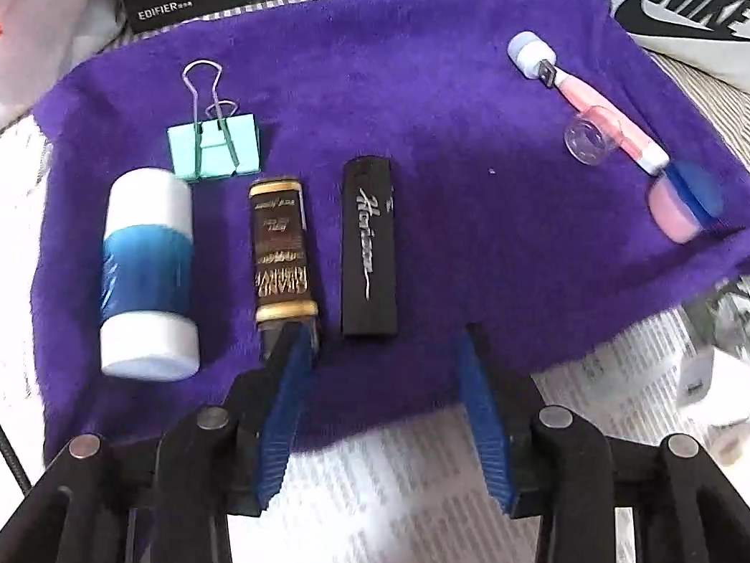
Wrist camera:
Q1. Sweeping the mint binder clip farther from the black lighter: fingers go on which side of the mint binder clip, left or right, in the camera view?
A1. right

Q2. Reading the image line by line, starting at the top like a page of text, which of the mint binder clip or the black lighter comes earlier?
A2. the mint binder clip

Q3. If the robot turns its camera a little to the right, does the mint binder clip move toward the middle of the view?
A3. no

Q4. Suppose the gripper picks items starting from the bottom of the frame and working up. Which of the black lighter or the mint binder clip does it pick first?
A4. the black lighter

